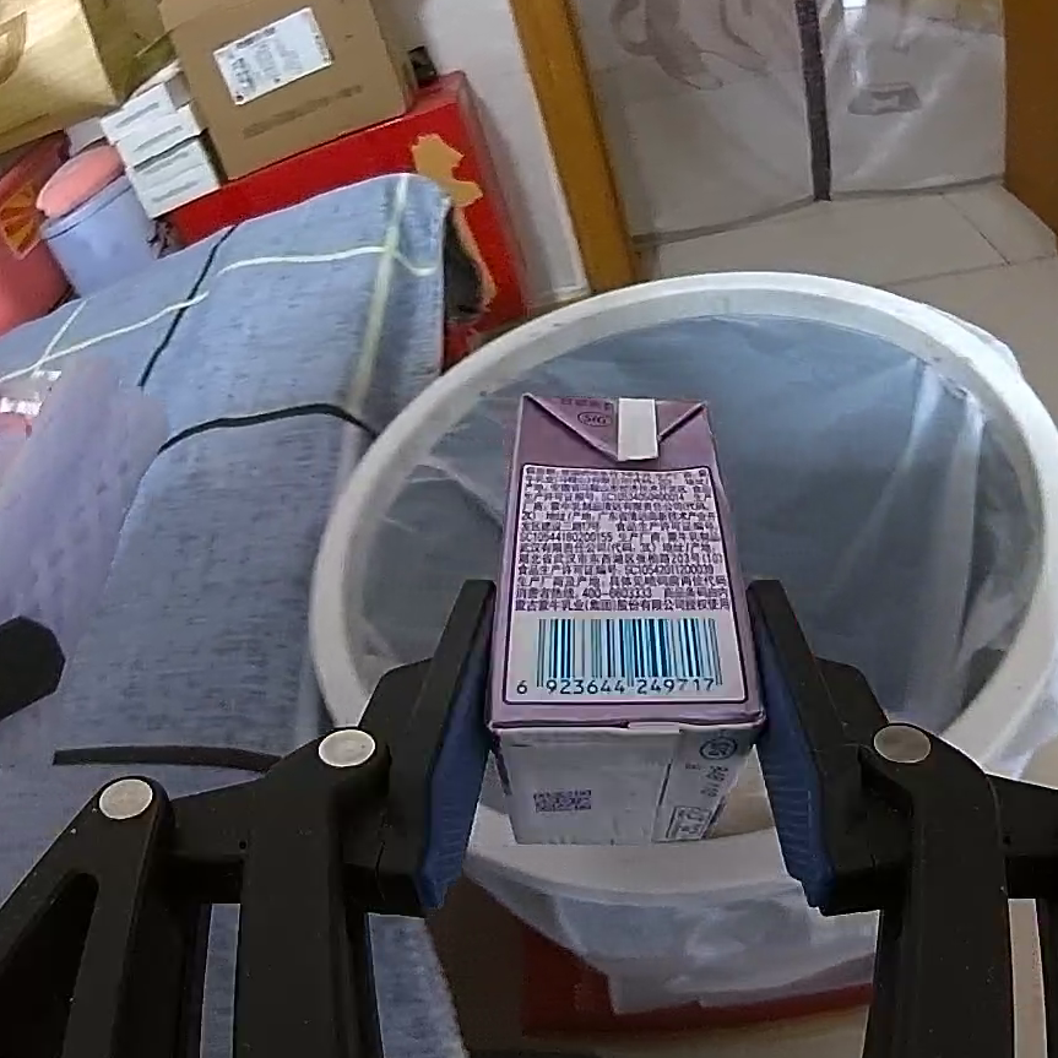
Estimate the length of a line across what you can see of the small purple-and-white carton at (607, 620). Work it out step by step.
Real size ~ 3.6 cm
Opposite edges: (497, 618), (748, 623)
Apparent size = sqrt((748 - 497)**2 + (623 - 618)**2) = 251 px
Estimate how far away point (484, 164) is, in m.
0.90
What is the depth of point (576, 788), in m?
0.11
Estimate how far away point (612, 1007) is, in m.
0.31
